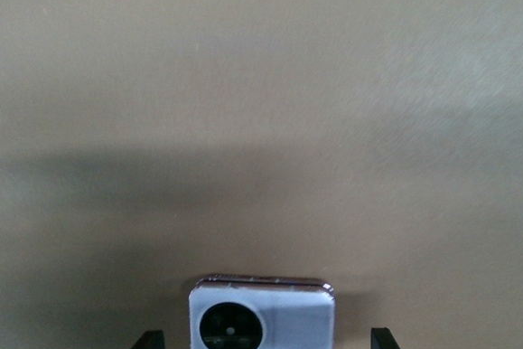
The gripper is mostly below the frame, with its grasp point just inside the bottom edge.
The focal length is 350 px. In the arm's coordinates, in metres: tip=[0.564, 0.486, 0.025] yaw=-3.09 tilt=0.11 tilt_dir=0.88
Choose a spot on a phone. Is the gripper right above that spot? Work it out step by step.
Phone: at (262, 330)
Spot straight below the gripper: (269, 328)
Offset right in the image ≈ -0.004 m
Offset up in the image ≈ -0.002 m
Image right, in the arm's axes = (cos(yaw), sin(yaw)) = (cos(-3.09), sin(-3.09)) = (-0.999, -0.052)
Image up, in the arm's axes = (-sin(yaw), cos(yaw)) = (0.052, -0.999)
Move = offset right * image right + offset up * image up = -0.004 * (-0.999, -0.052) + (-0.002) * (0.052, -0.999) = (0.004, 0.002) m
New position = tip + move = (0.564, 0.486) + (0.004, 0.002) = (0.568, 0.488) m
Length of the move = sqrt(0.004^2 + 0.002^2) = 0.004 m
Lined up (within 0.02 m)? 0.004 < 0.02, so yes
